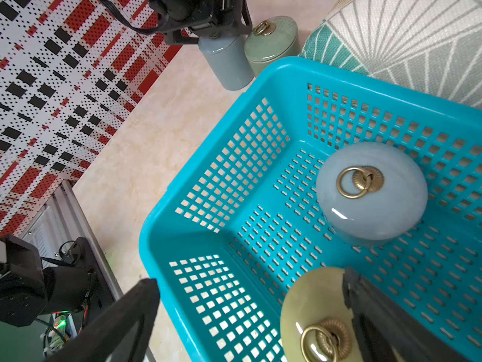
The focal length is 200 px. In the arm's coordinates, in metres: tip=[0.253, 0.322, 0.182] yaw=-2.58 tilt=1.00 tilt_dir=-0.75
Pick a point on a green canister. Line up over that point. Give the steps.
Green canister: pixel (270, 44)
Going straight down, the gripper lands at: (286, 294)
Gap right in the picture ≈ 0.004 m
Gap up in the picture ≈ 0.282 m
Picture right, in the arm's axes = (cos(yaw), sin(yaw)) = (cos(-2.58), sin(-2.58)) = (-0.846, -0.533)
Picture up, in the arm's axes = (-sin(yaw), cos(yaw)) = (0.533, -0.846)
Move = gap right × picture right + gap up × picture up = 0.004 × (-0.846, -0.533) + 0.282 × (0.533, -0.846) = (0.147, -0.241) m
Target = tip + move = (0.253, 0.322) + (0.147, -0.241) = (0.400, 0.081) m
Distance to move = √(0.147² + (-0.241)²) = 0.282 m
Lined up before the move (within 0.02 m)? 0.282 ≥ 0.02, so no
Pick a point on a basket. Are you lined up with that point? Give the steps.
Basket: pixel (236, 233)
Going straight down, the gripper lands at: (286, 294)
Gap right in the picture ≈ -0.085 m
Gap up in the picture ≈ 0.071 m
Picture right, in the arm's axes = (cos(yaw), sin(yaw)) = (cos(-2.58), sin(-2.58)) = (-0.846, -0.533)
Picture up, in the arm's axes = (-sin(yaw), cos(yaw)) = (0.533, -0.846)
Move = gap right × picture right + gap up × picture up = -0.085 × (-0.846, -0.533) + 0.071 × (0.533, -0.846) = (0.110, -0.015) m
Target = tip + move = (0.253, 0.322) + (0.110, -0.015) = (0.363, 0.307) m
Distance to move = √(0.110² + (-0.015)²) = 0.111 m
Lined up (within 0.02 m)? 0.111 ≥ 0.02, so no
